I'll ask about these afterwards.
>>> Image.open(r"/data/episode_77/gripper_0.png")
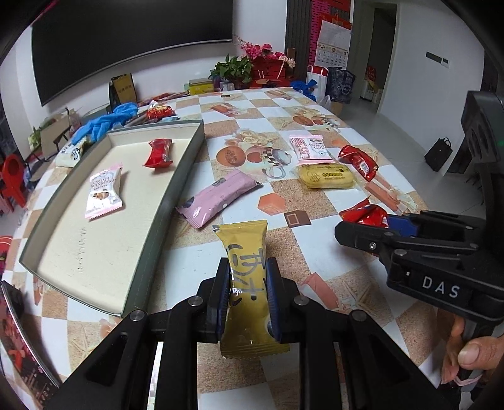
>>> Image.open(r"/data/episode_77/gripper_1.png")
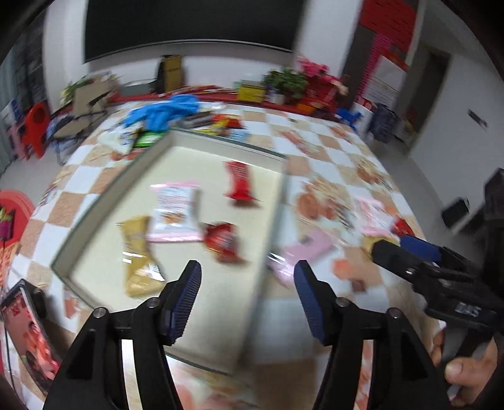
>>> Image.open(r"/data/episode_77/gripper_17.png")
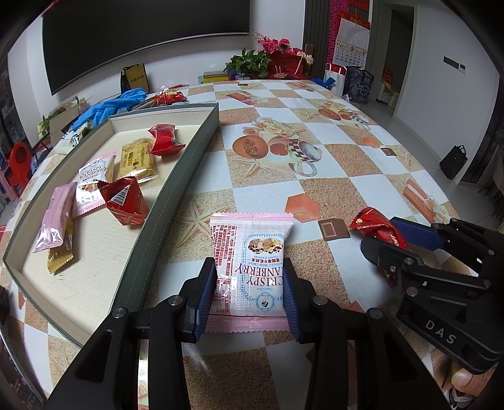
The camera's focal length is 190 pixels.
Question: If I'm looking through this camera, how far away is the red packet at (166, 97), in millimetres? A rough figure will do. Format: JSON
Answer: {"estimate_mm": 304}

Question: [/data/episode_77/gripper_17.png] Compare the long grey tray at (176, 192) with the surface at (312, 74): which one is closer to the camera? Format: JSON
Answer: {"estimate": "long grey tray at (176, 192)"}

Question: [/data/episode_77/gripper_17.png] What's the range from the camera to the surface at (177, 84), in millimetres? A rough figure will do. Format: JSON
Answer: {"estimate_mm": 1208}

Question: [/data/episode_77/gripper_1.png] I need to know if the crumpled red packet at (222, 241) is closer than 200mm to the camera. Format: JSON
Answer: {"estimate": true}

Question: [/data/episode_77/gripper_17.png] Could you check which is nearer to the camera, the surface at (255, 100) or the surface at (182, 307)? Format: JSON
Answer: {"estimate": "surface at (182, 307)"}

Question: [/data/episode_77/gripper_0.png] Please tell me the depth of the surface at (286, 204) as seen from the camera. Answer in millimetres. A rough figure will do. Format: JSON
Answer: {"estimate_mm": 203}

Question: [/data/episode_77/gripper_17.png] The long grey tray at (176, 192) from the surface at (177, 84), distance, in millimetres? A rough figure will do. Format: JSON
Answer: {"estimate_mm": 1560}

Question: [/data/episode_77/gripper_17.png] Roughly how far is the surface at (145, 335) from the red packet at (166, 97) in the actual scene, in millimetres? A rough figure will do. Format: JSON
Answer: {"estimate_mm": 388}

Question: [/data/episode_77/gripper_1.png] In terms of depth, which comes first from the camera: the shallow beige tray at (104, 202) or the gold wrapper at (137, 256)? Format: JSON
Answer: {"estimate": "gold wrapper"}

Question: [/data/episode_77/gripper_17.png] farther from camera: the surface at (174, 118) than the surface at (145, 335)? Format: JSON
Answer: {"estimate": true}

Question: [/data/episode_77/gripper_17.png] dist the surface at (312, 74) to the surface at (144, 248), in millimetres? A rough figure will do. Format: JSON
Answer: {"estimate_mm": 1658}

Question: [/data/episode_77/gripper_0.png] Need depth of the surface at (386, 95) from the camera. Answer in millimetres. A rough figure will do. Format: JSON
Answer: {"estimate_mm": 1764}

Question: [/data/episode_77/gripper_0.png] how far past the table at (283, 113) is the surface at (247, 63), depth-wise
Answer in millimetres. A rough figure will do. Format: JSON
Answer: {"estimate_mm": 683}

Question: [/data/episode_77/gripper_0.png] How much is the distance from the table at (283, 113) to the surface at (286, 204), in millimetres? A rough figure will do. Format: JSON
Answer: {"estimate_mm": 267}

